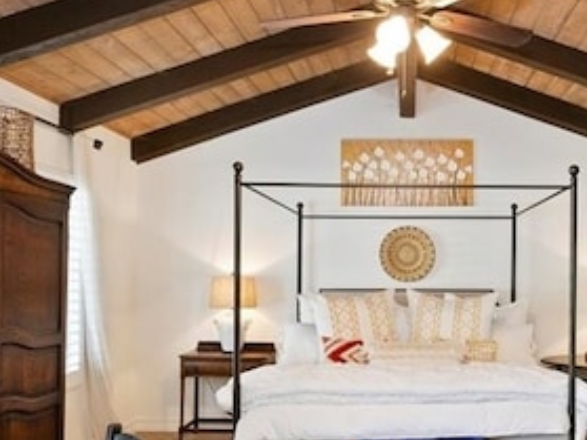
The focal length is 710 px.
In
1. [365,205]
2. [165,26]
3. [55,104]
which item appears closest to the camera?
[165,26]

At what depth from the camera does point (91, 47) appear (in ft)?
15.0

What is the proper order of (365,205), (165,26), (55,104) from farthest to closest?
1. (365,205)
2. (55,104)
3. (165,26)

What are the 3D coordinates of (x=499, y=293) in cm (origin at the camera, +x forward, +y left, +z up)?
(598, -181, -64)

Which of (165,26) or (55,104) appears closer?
(165,26)

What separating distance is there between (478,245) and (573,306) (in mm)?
2333

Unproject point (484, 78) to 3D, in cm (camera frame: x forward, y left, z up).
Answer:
(585, -161, 118)

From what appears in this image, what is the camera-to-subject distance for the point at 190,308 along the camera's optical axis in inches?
255

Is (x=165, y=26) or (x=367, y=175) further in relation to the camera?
(x=367, y=175)

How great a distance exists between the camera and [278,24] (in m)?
3.49

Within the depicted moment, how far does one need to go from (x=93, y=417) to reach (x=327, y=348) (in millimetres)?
1920

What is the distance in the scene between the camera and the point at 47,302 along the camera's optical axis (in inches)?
150

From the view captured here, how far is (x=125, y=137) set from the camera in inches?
252

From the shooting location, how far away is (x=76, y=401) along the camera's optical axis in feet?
18.0

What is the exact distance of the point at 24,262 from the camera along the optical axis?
11.8ft

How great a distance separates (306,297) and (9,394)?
2.66m

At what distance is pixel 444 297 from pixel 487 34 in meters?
2.53

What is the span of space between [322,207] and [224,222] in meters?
0.88

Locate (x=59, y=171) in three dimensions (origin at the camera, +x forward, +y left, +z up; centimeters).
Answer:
(530, 158, 32)

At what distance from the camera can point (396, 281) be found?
6.18 m

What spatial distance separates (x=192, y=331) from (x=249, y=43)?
2.69 m

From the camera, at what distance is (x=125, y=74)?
5.08 meters

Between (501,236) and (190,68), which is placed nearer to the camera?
(190,68)
